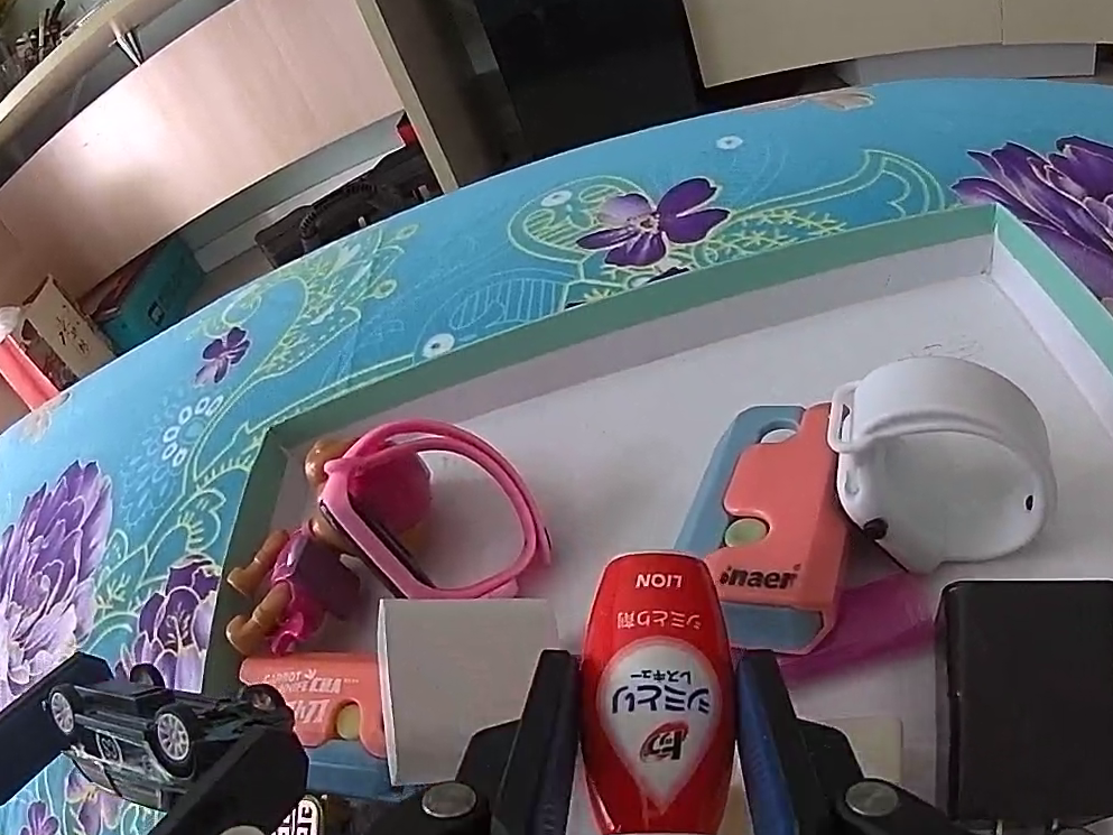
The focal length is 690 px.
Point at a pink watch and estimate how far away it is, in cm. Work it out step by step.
Location: (418, 435)
Opposite edges: (372, 569), (502, 457)
Size in the image = sqrt((502 - 372)**2 + (569 - 457)**2) = 172 px
Real size ~ 4.8 cm
Depth = focal length * real size / size in the image = 690 * 4.8 / 172 = 19.3 cm
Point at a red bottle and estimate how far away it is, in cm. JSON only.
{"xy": [655, 723], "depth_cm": 10.3}
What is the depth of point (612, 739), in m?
0.104
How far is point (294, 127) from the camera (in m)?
1.135
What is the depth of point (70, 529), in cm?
29.5
